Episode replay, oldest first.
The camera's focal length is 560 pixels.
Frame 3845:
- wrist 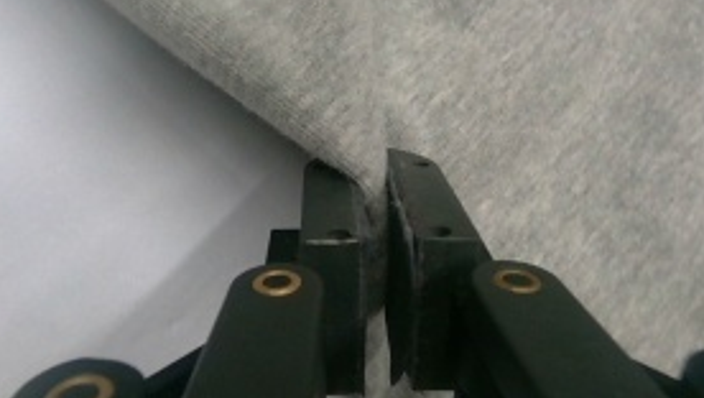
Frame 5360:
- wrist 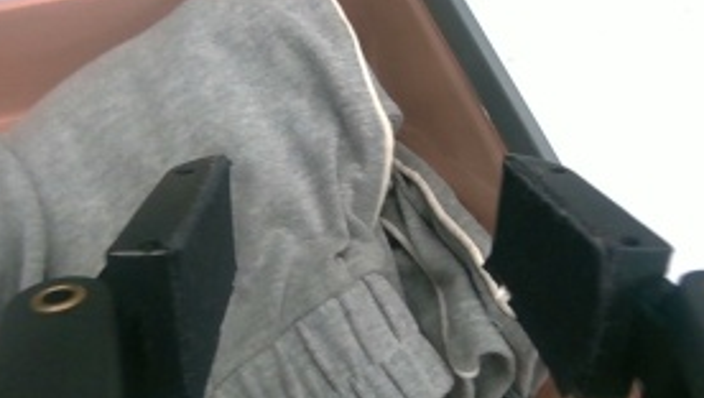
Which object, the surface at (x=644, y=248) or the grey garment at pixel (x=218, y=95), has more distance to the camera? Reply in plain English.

the grey garment at pixel (x=218, y=95)

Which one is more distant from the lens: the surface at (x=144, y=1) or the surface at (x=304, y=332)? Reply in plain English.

I think the surface at (x=144, y=1).

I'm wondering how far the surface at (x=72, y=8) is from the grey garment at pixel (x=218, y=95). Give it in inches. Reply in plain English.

That's roughly 2.6 inches.

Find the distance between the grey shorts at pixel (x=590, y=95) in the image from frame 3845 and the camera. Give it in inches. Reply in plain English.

Estimated at 5.2 inches.

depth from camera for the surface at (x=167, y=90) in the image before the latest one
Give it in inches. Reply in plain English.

Around 4.4 inches.

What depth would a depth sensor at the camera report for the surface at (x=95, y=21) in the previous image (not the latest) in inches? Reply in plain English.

The depth is 4.4 inches.

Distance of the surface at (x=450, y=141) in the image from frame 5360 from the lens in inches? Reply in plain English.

7.1 inches.

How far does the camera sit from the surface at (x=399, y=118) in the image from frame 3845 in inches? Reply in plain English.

4.4 inches or so.

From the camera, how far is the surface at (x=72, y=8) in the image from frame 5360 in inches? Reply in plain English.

Its depth is about 7.5 inches.

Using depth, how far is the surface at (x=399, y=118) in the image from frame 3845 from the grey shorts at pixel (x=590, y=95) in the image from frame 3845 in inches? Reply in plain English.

Roughly 2.0 inches in a straight line.

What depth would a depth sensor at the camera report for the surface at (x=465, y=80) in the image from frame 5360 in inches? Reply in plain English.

Roughly 6.6 inches from the viewpoint.

